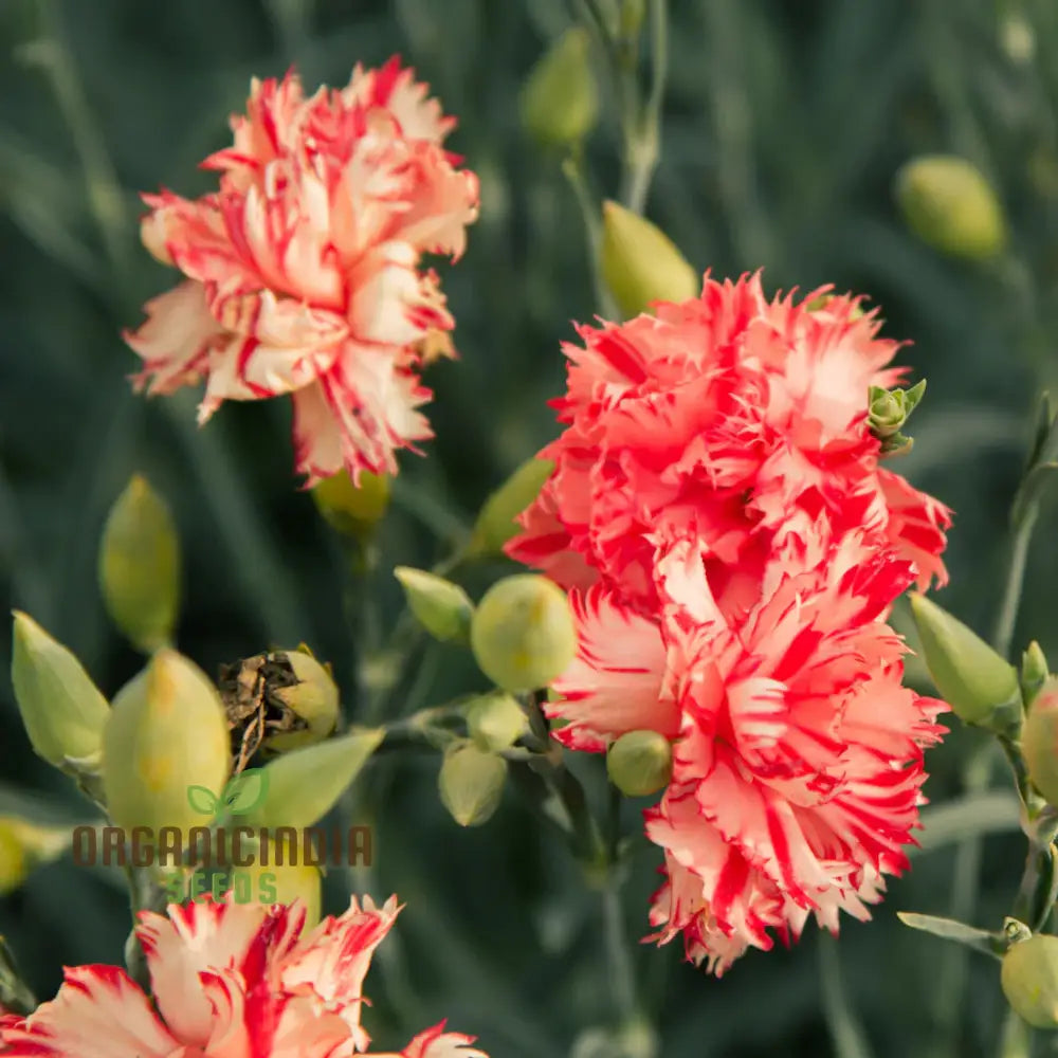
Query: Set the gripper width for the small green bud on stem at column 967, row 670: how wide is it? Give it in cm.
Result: About 1 cm.
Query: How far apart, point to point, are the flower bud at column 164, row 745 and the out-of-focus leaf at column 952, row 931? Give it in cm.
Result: About 11 cm.
